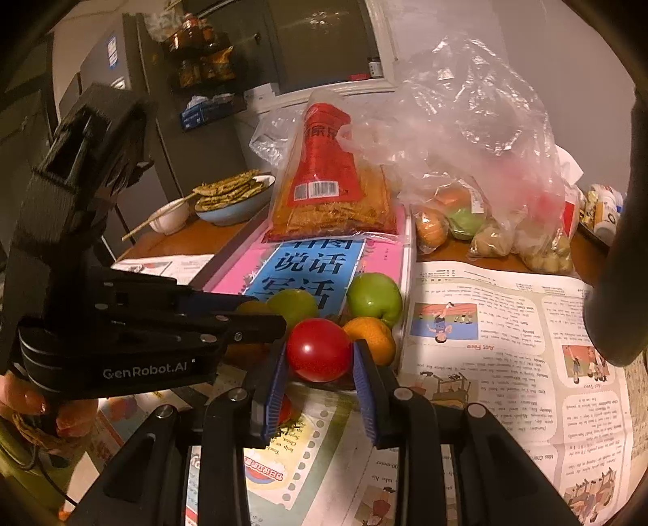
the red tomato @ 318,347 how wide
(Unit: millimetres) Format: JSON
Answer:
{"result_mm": 30}
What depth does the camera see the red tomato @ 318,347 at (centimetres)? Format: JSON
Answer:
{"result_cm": 10.7}
